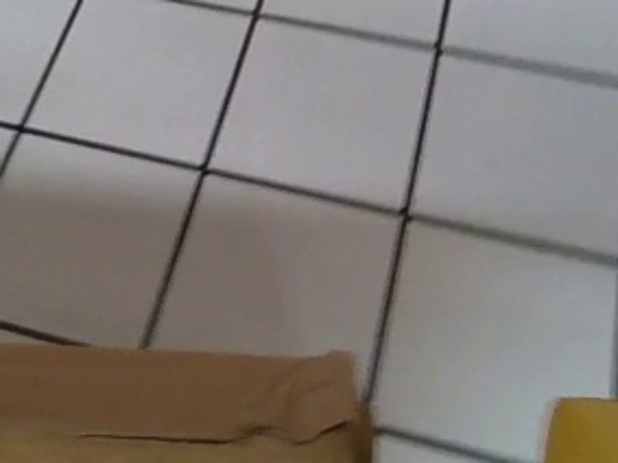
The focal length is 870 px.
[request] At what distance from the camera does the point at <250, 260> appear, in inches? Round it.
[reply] 16
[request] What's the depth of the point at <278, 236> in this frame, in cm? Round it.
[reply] 41
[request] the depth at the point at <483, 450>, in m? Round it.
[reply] 0.37
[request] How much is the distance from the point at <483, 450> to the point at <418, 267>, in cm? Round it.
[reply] 8
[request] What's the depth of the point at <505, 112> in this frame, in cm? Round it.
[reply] 44
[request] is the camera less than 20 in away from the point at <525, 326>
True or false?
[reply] True
